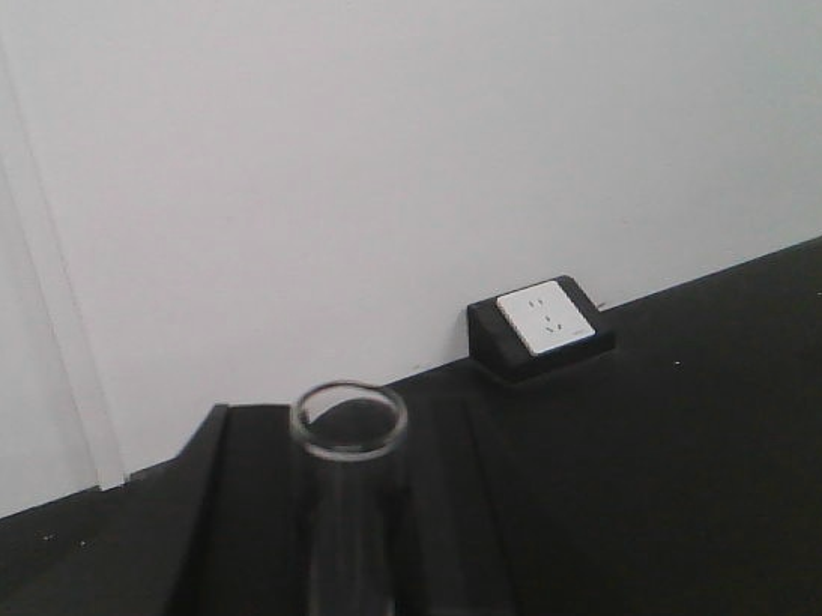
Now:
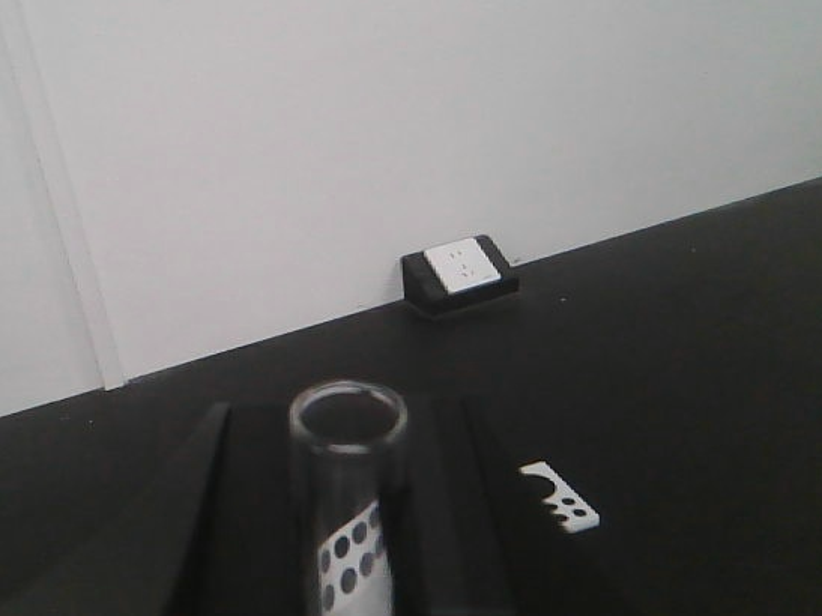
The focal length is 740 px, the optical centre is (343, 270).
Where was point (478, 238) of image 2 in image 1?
[560, 280]
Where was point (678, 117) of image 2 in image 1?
[790, 131]
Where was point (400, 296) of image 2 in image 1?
[464, 354]
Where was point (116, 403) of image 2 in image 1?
[116, 511]
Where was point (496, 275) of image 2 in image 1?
[588, 330]
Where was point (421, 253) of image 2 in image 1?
[493, 300]
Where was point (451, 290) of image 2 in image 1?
[535, 351]
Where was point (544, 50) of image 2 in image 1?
[644, 50]
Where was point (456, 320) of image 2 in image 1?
[540, 390]
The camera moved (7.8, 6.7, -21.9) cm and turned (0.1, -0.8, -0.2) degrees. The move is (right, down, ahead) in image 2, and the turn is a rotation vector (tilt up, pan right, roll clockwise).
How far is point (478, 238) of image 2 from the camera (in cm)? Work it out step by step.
Same point in image 1: (560, 280)
Lens distortion: small
Corrected for the turn = (560, 280) rotated by (-0.1, 0.8, 0.2) degrees = (571, 282)
Parallax in x = 571 - 478 = 93 px
Pixels from centre = 571 - 343 = 228 px
Depth = (focal length * move right - pixels from centre * move ahead) / parallax = (740 * 7.8 - 228 * (-21.9)) / 93 = (5772 - (-4993.2)) / 93 = 10765.2 / 93 = 115.8 cm
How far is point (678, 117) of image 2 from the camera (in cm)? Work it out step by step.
Same point in image 1: (790, 131)
Lens distortion: small
Corrected for the turn = (790, 131) rotated by (-0.1, 0.8, 0.2) degrees = (805, 133)
Parallax in x = 805 - 678 = 127 px
Pixels from centre = 805 - 343 = 462 px
Depth = (focal length * move right - pixels from centre * move ahead) / parallax = (740 * 7.8 - 462 * (-21.9)) / 127 = (5772 - (-10117.8)) / 127 = 15889.8 / 127 = 125.1 cm
